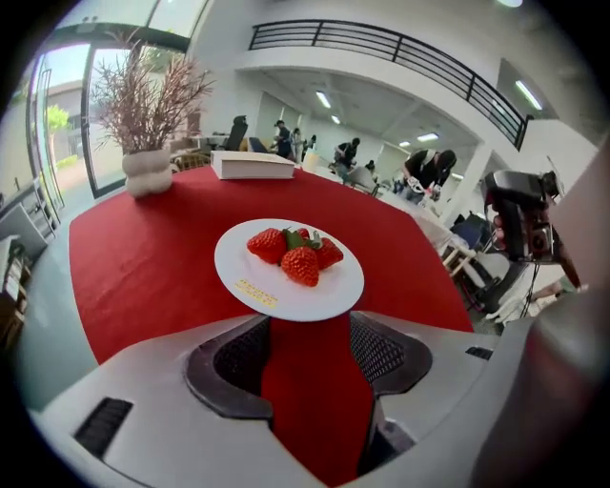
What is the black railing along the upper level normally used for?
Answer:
It keeps people from falling off the edge of the upper level.
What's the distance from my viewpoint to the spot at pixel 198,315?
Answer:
~3.5 in.
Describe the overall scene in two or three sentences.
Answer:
A gripper reaches over a table with a red covering, where a white plate of strawberries sits near a vase of branches and a white box-like object. Behind the table is a bright indoor space with several people, a raised level with a black railing, and glass doors on the left.
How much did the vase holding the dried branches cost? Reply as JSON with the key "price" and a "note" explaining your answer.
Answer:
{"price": null, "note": "The cost of the vase can't be told from the photo."}
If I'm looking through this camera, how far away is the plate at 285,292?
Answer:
~4.9 in.
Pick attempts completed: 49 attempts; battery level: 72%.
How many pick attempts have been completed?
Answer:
49 attempts
